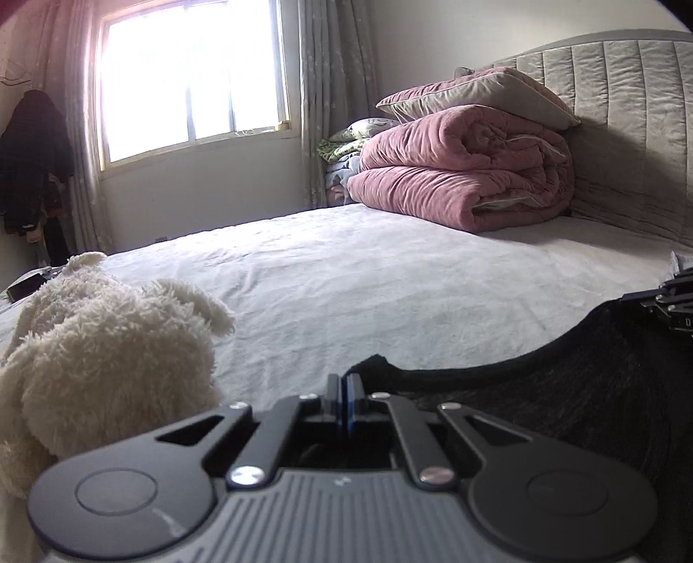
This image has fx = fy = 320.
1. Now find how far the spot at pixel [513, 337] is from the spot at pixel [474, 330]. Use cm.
About 3.9 centimeters
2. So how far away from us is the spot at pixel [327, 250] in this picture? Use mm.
About 613 millimeters
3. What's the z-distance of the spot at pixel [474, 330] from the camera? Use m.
About 0.285 meters
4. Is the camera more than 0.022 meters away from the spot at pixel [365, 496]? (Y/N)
Y
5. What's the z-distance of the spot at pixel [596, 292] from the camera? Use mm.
About 323 millimeters
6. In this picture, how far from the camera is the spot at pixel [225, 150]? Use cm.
About 187.8 centimeters
